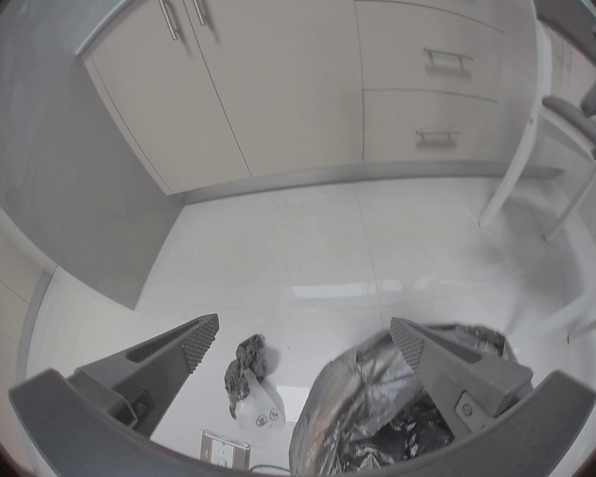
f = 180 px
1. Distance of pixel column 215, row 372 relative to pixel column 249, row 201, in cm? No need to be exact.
58 cm
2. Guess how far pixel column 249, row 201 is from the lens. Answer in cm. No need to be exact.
71 cm
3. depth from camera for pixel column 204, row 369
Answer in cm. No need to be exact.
37 cm
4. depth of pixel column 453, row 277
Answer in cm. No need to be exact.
38 cm
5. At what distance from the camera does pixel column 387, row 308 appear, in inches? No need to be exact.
15 in
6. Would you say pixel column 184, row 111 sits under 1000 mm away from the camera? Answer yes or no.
yes
